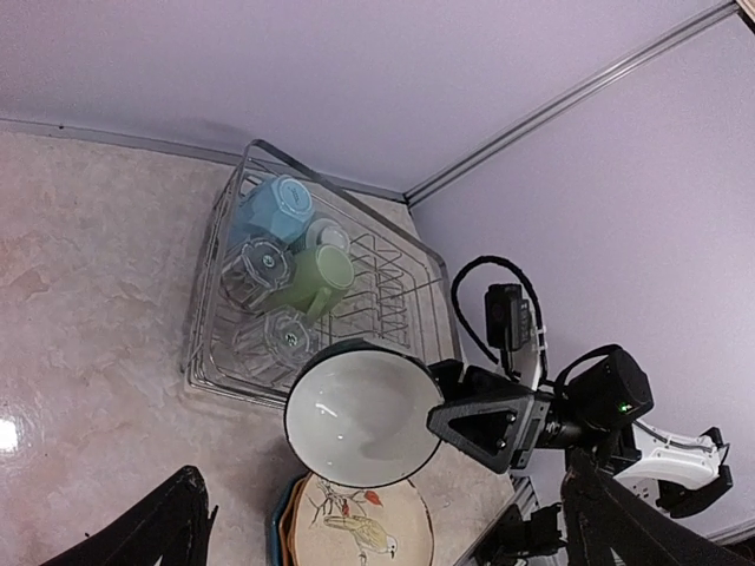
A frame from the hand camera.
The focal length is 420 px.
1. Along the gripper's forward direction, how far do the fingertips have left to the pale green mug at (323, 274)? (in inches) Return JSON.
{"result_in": 13.5}
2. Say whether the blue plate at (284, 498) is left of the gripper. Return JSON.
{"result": true}
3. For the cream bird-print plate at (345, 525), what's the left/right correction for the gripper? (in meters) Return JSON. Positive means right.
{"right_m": -0.037}
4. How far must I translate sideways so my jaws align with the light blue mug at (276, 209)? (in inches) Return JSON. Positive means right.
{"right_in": -4.2}
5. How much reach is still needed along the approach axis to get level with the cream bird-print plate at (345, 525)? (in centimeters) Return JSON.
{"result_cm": 18.5}
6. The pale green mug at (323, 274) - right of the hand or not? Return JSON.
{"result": false}
